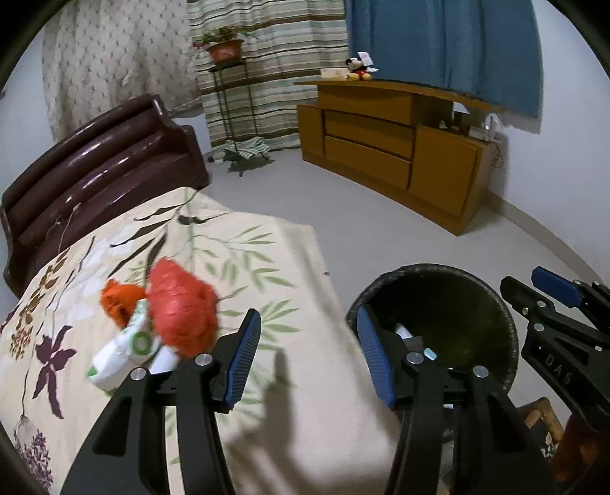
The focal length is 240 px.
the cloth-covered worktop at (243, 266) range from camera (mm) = 201
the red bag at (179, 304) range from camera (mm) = 132
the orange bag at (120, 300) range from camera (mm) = 143
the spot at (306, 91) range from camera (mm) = 1666
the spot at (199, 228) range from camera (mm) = 265
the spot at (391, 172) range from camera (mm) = 1196
